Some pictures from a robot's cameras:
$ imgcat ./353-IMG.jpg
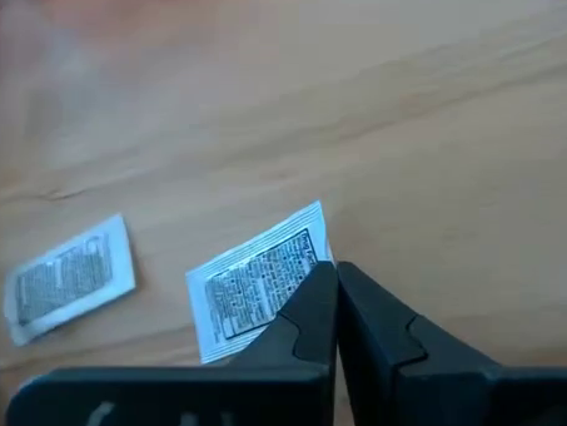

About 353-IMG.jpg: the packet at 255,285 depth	5.3 inches
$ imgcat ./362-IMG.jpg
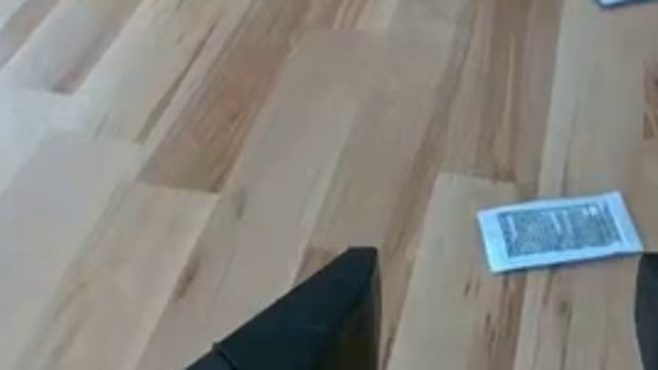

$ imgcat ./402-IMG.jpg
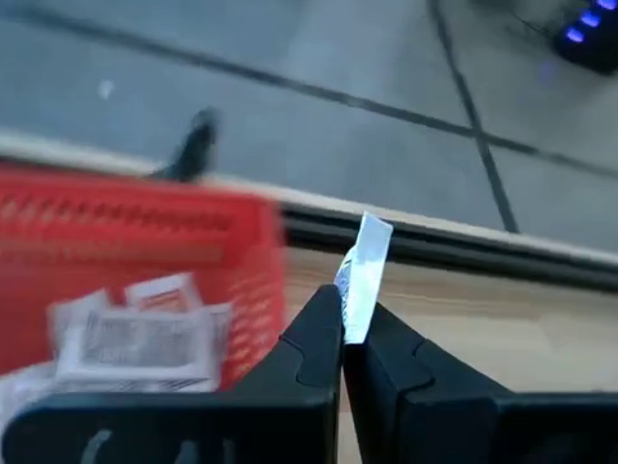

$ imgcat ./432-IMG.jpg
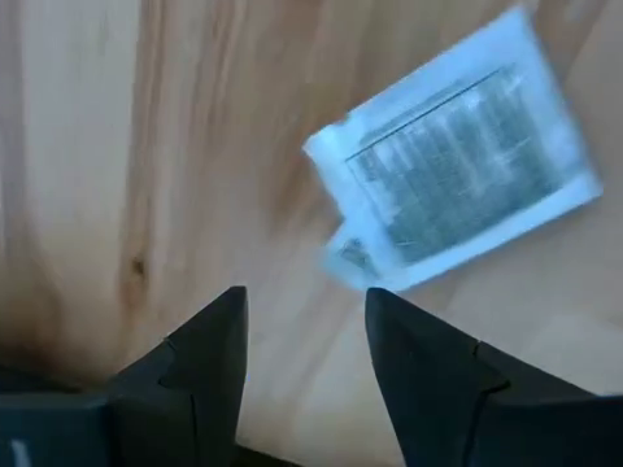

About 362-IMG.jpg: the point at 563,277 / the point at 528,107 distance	3.8 inches
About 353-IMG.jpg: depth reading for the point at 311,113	5.6 inches
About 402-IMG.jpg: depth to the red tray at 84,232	7.6 inches
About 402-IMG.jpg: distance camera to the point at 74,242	7.8 inches
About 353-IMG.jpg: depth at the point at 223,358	5.2 inches
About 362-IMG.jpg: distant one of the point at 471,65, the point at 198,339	the point at 471,65
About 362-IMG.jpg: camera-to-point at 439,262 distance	12.3 inches
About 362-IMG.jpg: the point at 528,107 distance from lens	14.4 inches
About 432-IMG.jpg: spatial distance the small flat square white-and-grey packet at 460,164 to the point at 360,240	1.3 inches
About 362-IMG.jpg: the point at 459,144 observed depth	13.9 inches
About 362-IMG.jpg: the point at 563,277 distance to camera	11.9 inches
